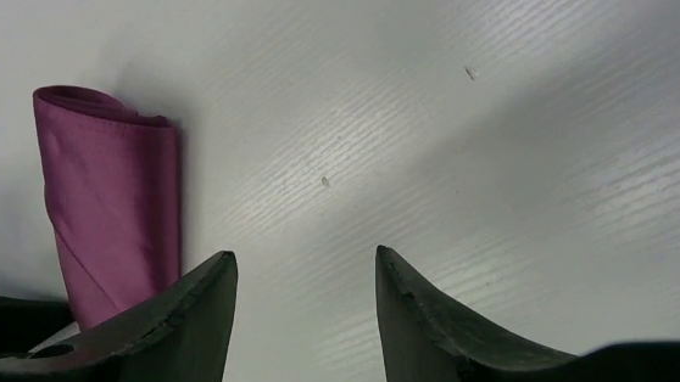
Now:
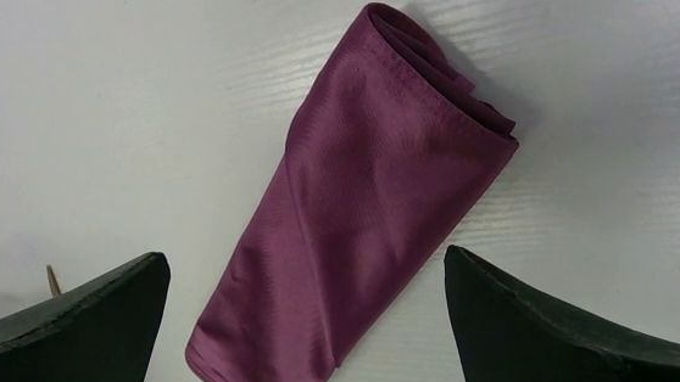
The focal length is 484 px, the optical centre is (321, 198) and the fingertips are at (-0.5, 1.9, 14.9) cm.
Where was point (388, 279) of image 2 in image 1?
[153, 268]
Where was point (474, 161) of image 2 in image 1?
[151, 151]
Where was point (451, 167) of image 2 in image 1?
[141, 162]
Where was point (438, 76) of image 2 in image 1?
[108, 114]
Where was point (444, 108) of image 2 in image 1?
[120, 129]
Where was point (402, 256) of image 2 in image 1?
[149, 242]
